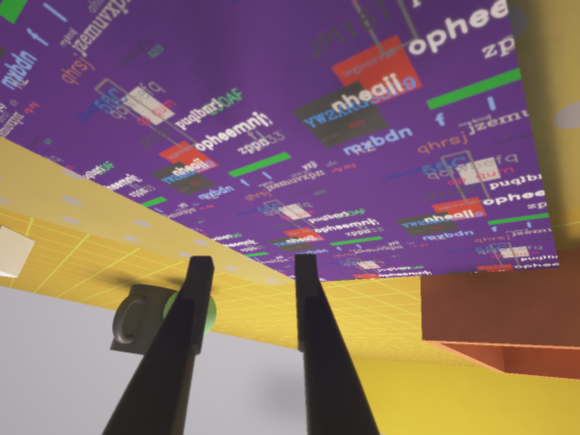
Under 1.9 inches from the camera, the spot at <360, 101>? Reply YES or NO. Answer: NO
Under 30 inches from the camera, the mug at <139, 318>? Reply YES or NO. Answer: YES
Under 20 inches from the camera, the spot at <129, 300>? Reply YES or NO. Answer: YES
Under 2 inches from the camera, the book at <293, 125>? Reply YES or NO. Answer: NO
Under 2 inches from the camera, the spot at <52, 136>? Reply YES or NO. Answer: NO
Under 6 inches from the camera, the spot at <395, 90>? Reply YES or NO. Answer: YES
